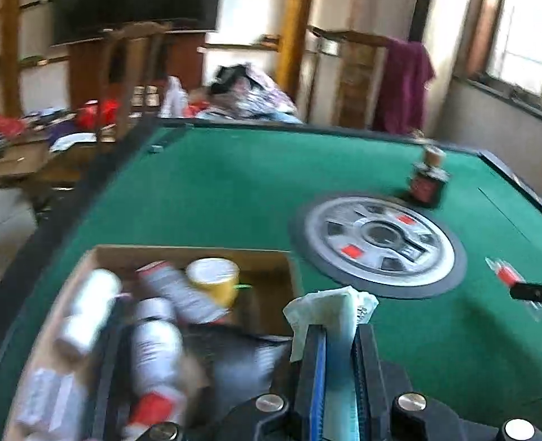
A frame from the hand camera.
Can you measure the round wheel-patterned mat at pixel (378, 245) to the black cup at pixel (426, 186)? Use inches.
6 in
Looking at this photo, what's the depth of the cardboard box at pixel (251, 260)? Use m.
0.32 m
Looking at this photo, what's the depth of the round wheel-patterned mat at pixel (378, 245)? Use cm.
40 cm
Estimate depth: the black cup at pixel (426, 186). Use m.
0.48 m
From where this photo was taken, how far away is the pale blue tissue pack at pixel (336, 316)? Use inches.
4 in
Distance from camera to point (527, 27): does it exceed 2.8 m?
No
